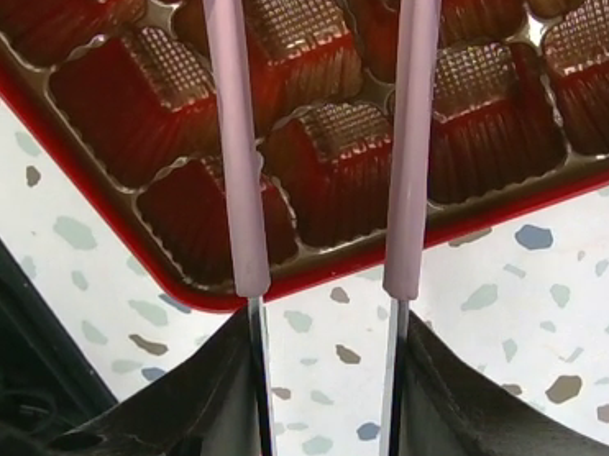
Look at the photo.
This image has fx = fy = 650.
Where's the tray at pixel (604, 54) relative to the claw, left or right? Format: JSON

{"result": "right"}

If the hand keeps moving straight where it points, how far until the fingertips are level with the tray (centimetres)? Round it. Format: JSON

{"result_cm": 10}

